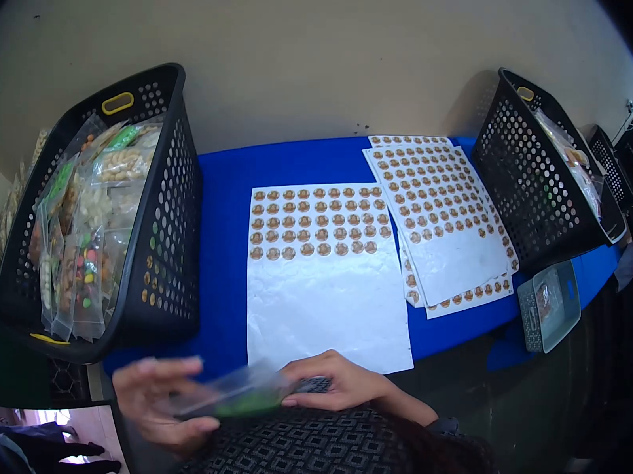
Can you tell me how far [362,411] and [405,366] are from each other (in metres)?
0.259

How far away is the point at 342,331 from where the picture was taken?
0.484m

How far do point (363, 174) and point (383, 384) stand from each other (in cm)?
54.2

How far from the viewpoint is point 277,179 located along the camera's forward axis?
0.636m

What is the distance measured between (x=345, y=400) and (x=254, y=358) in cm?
29.4

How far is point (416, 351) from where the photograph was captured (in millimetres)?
459

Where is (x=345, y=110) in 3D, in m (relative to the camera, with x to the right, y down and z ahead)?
(0.093, -0.381, 0.659)

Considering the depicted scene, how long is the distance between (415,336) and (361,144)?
1.819ft

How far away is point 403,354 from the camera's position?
17.99 inches

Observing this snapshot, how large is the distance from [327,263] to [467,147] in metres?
0.676

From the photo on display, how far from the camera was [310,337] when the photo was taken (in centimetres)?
47.1

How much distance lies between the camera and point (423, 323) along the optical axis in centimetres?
49.0

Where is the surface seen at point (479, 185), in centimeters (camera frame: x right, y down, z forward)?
(53.5, -16.1, 65.2)

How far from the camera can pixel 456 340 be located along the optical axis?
18.43 inches

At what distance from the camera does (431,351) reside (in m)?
0.461

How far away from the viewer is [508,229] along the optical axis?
536 mm

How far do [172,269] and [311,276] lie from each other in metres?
0.299

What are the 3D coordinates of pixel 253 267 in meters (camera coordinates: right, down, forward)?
(-0.141, 0.070, 0.532)
